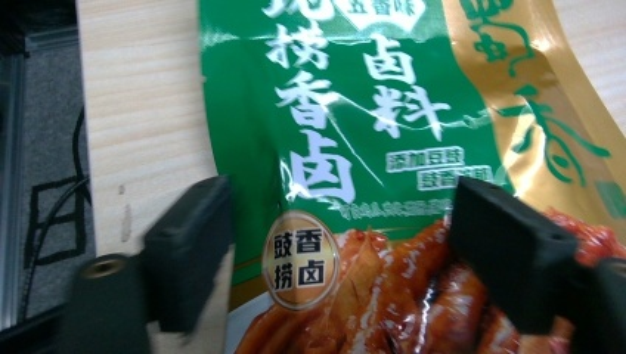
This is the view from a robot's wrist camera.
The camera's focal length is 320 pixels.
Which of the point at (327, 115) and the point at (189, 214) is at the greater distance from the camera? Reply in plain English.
The point at (327, 115) sits farther back.
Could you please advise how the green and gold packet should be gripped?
Please pinch it gently but firmly, taking care not to puncture or tear the glossy wrapping.
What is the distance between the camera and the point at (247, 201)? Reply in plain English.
Roughly 10 centimeters.
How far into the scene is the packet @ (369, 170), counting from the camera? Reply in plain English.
11 centimeters.
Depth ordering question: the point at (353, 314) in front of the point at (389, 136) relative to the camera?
yes
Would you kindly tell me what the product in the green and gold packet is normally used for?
It is a braising seasoning, normally used to flavour food such as meat as it cooks.
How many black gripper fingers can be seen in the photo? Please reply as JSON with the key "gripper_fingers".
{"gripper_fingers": 2}
